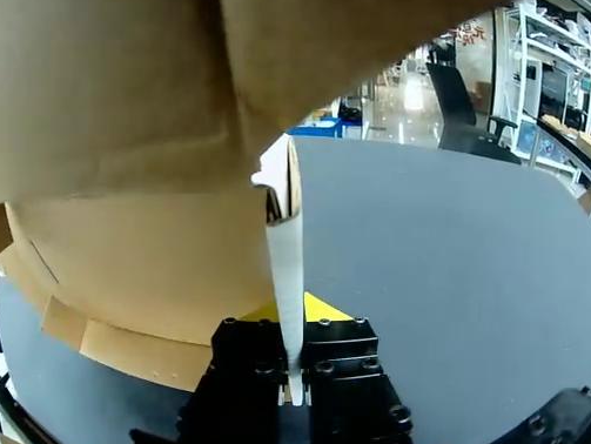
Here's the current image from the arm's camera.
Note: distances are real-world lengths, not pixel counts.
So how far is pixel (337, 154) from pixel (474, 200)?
25.0 cm
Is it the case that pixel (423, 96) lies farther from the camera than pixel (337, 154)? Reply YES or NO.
YES
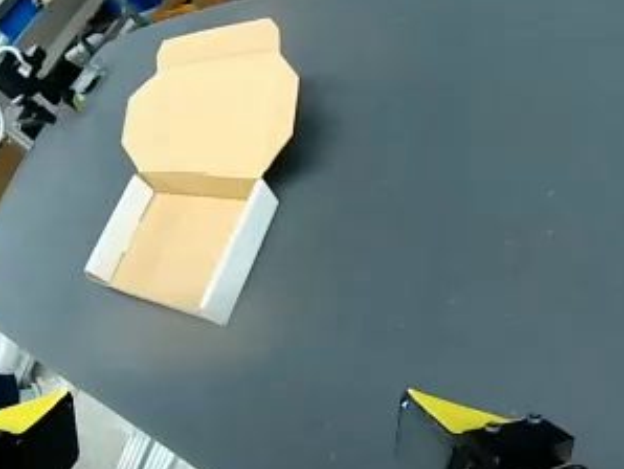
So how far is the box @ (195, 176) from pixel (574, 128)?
40.0 cm
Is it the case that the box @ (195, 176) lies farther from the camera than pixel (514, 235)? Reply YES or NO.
YES
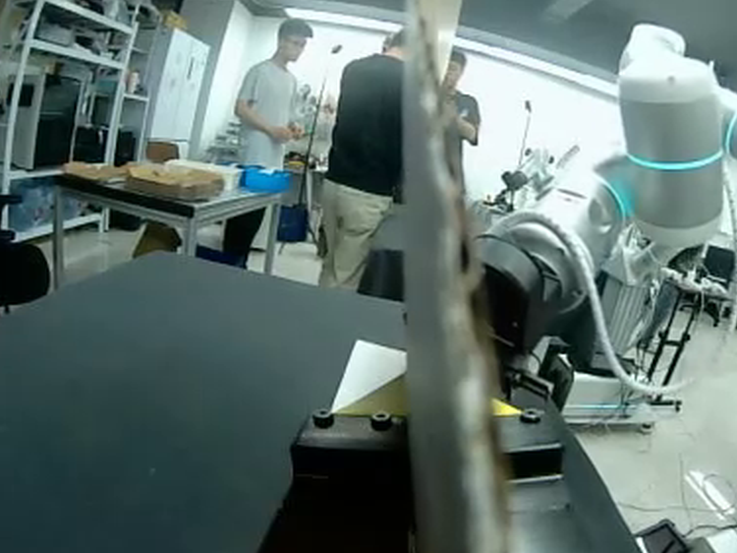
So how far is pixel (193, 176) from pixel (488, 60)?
348.5 cm
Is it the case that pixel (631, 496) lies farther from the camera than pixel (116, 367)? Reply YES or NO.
YES
